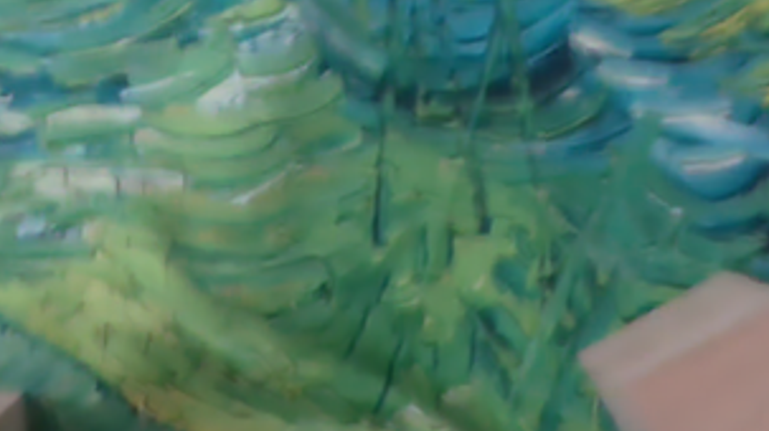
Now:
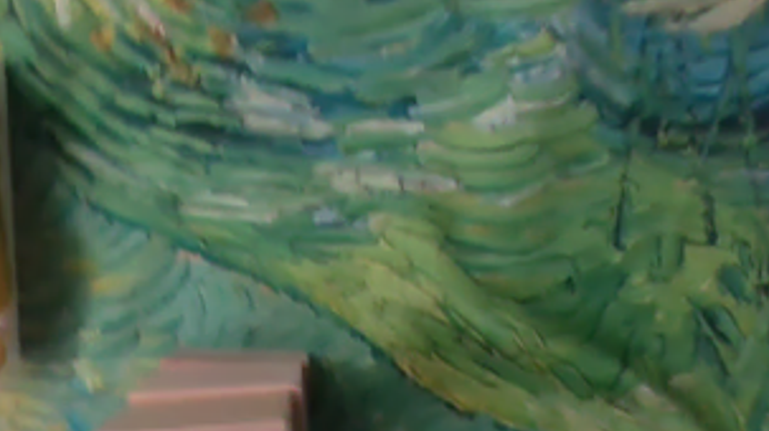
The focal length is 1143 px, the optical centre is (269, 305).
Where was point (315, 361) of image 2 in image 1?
[33, 400]
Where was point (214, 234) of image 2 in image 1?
out of view
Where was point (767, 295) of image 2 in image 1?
[552, 289]
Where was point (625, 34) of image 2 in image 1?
out of view
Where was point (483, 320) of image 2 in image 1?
[222, 342]
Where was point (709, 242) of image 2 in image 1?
[482, 231]
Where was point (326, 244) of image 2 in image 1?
[34, 261]
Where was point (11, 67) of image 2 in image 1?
out of view
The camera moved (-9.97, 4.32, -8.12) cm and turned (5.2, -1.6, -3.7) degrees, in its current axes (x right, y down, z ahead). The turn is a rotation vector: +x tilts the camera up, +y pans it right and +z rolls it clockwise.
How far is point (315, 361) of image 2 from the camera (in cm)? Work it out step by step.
In image 1: (33, 400)
Lens distortion: small
Corrected for the turn = (33, 400) rotated by (-5.2, 1.6, 3.7) degrees = (55, 490)
Shift in x = 55 − 315 = -260 px
Pixels from centre = 55 − 269 = -214 px
Depth = (focal length × move right − pixels from centre × move ahead) / shift = (1143 × (-9.97) − (-214) × (-8.12)) / (-260) = (-11395.71 − 1737.68) / (-260) = -13133.39 / (-260) = 50.5 cm
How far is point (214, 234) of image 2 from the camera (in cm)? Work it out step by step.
In image 1: out of view, so can't triangulate
Estimated depth ≈ 50.5 cm
